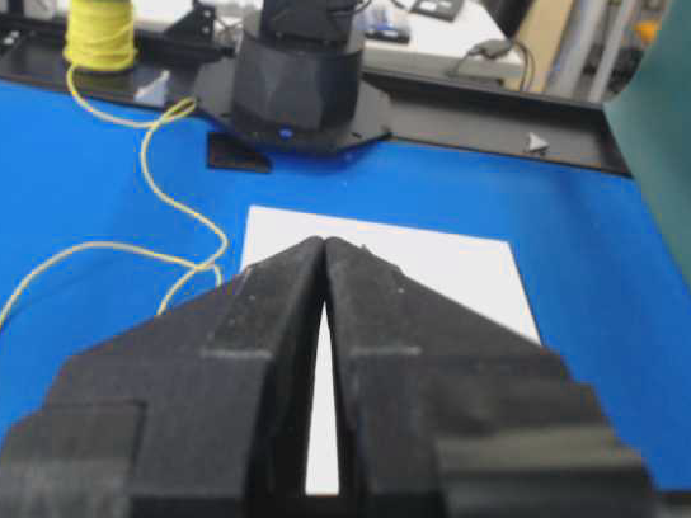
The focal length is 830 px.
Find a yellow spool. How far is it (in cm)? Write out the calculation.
Pixel: (99, 14)
Edge pixels: (66, 21), (133, 23)
Span in the image = sqrt((133 - 66)^2 + (23 - 21)^2) = 67 px
Physical span: about 6.8 cm
Depth = focal length * physical span / span in the image = 830 * 6.8 / 67 = 84.2 cm
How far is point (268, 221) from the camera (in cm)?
67.4
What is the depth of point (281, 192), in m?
0.72
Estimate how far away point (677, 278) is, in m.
0.71
